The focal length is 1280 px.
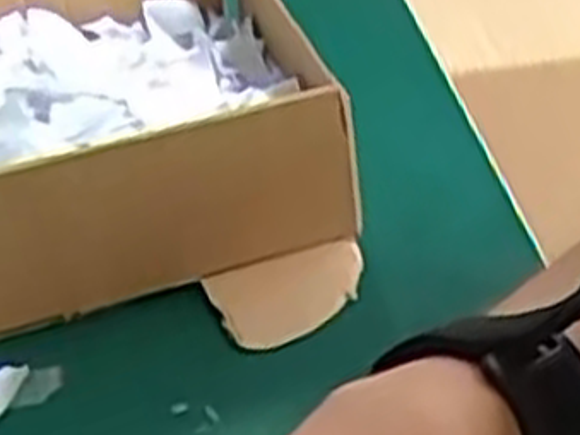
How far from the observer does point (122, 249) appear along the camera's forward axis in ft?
1.680

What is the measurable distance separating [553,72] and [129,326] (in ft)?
1.376

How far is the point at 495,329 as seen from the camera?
31.6 centimetres

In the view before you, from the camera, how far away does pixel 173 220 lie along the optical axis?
514mm

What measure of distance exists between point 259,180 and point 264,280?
41 millimetres

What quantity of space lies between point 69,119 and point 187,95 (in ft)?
0.204

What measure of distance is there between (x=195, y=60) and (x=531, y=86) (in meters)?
0.308

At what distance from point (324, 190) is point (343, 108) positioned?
0.043m

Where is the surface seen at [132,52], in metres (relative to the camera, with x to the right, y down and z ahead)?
(-0.073, -0.077, 0.611)

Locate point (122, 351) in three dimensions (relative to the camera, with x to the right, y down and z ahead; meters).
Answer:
(-0.064, 0.052, 0.501)

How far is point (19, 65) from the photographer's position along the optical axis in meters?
0.604

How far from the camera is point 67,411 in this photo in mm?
478

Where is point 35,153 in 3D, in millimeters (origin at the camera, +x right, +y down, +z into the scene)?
(-100, -25, 521)

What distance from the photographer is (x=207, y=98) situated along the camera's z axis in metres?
0.564

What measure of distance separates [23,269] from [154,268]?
0.171ft

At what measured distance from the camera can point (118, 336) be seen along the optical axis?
512 millimetres

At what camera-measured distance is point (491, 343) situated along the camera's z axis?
0.313 metres

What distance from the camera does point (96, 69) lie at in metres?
0.578
